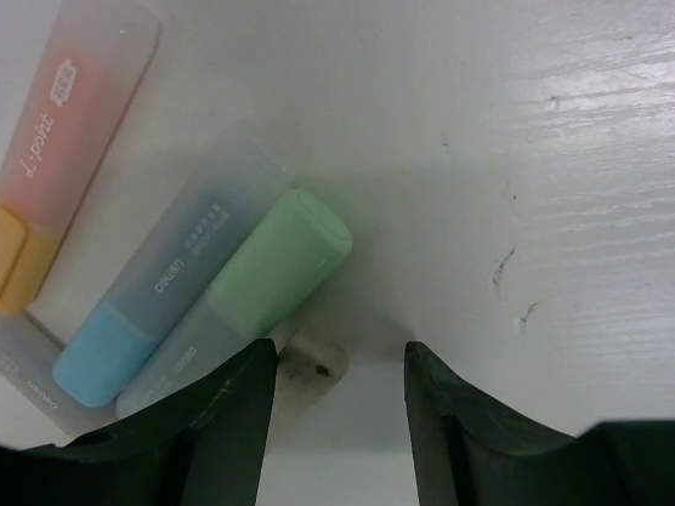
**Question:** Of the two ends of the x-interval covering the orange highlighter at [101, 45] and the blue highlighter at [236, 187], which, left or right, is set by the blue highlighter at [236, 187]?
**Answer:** right

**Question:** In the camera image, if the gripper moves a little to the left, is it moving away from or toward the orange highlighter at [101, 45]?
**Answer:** toward

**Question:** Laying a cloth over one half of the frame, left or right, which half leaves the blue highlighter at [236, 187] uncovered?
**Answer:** right

